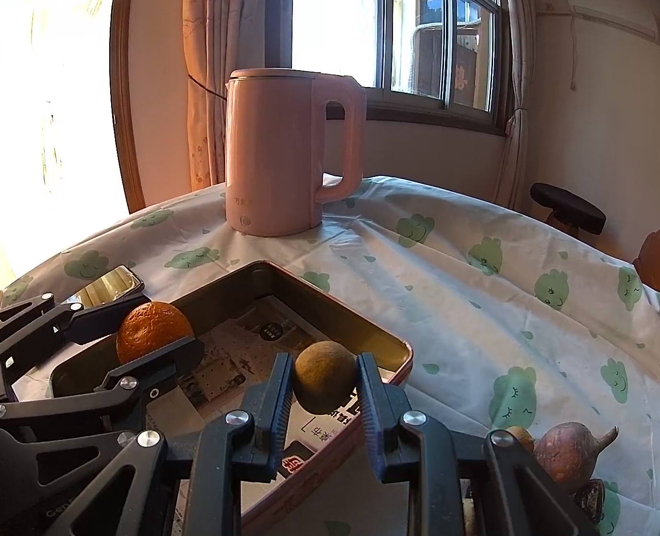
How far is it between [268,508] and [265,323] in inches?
6.19

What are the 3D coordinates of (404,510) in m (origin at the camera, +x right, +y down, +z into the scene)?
(0.042, 0.130, 0.115)

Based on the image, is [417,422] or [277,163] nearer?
[417,422]

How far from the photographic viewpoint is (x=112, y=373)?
89 millimetres

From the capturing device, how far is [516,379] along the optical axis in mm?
188

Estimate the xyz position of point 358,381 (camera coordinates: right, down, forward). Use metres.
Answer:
(0.011, 0.042, 0.103)

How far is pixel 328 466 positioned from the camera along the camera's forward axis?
0.399 feet

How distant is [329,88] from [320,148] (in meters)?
0.081

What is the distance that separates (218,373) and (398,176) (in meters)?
1.426

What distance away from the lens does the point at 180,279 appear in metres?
0.290

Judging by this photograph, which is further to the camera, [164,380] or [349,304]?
[349,304]

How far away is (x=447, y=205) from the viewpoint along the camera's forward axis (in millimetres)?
356

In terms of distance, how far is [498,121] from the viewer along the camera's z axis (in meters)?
1.715

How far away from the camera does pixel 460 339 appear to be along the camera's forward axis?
0.750 feet

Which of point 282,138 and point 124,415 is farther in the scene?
point 282,138

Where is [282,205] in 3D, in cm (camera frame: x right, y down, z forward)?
(-5.9, -7.9, 36.1)

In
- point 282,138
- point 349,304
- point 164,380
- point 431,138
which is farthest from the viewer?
point 431,138

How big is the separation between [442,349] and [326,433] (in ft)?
0.384

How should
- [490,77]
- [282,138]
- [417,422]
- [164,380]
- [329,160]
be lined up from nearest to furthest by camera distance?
[417,422] → [164,380] → [282,138] → [329,160] → [490,77]

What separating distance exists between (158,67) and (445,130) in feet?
4.730

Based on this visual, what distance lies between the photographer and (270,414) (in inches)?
3.06

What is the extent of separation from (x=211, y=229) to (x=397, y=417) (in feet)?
1.238

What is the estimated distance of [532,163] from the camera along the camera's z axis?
1852mm
